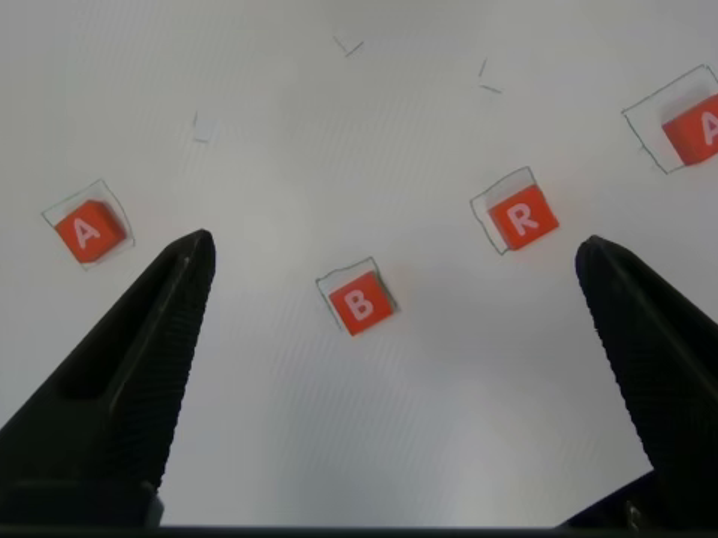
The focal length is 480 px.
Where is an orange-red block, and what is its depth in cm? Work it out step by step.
Pixel: (361, 301)
Edges: (340, 316), (385, 290)
Apparent size = √((385 − 340)² + (316 − 290)²) = 52 px
Real size ≈ 3.2 cm
Distance = focal length × real size / apparent size = 480 × 3.2 / 52 = 29.5 cm
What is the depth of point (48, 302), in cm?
32.2
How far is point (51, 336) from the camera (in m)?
0.32
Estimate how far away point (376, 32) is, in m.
0.30
